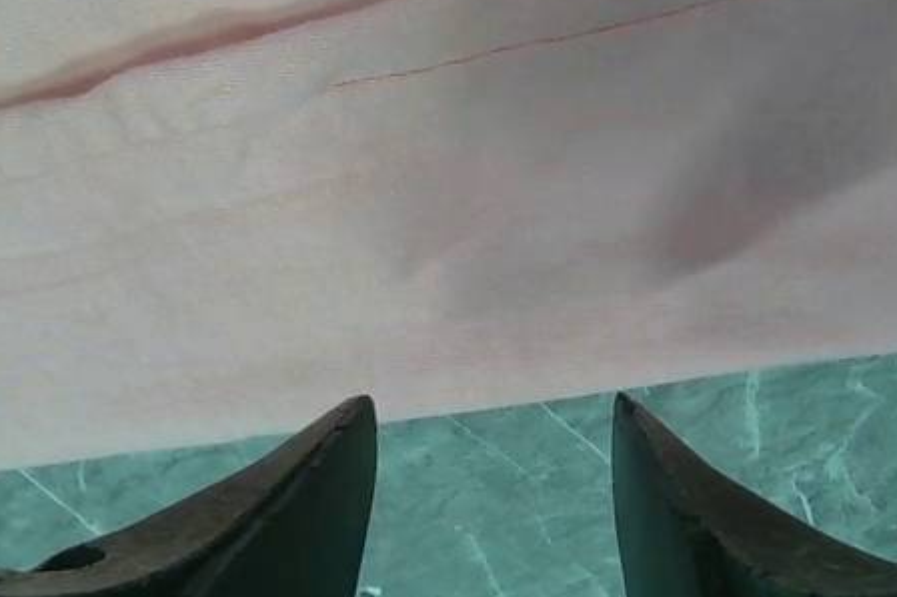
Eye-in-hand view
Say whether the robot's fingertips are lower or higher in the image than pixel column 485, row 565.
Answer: Higher
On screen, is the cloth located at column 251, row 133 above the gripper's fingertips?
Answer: Yes
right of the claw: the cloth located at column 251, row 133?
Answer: No
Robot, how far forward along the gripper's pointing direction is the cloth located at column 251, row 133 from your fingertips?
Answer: Around 4.2 cm
